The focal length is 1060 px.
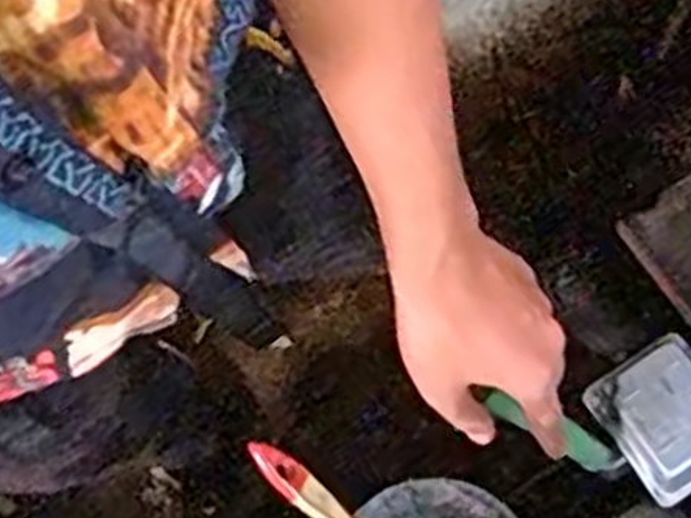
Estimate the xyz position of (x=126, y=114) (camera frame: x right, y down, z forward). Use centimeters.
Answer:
(-6.5, -4.3, 33.1)

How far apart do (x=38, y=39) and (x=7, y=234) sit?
0.082m

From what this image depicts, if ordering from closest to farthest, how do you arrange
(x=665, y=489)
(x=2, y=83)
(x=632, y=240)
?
(x=2, y=83)
(x=665, y=489)
(x=632, y=240)

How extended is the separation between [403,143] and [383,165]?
15 mm

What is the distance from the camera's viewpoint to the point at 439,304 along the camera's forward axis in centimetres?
49.7

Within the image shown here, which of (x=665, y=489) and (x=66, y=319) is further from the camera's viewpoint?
(x=665, y=489)

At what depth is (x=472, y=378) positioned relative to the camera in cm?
52.4

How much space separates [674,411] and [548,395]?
0.114 meters

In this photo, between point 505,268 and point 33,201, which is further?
point 505,268

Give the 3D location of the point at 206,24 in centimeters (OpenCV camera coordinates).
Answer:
(-4.9, -8.3, 38.9)

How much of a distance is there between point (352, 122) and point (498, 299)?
0.117 meters

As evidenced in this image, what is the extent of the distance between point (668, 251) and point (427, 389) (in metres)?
0.672

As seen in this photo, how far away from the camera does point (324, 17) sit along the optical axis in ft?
1.398

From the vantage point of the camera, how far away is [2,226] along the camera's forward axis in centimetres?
34.8

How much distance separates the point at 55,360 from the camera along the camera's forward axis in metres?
0.520

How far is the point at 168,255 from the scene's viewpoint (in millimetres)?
480

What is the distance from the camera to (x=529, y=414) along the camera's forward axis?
54.4cm

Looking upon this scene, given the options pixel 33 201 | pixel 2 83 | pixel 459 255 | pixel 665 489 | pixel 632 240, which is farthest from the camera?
pixel 632 240

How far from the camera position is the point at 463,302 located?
495 millimetres

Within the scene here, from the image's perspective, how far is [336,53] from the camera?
43.4 centimetres

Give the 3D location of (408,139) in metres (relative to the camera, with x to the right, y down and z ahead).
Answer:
(0.027, -0.051, 0.456)

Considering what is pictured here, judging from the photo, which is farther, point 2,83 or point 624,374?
point 624,374

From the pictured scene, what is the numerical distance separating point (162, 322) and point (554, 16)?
92.3cm
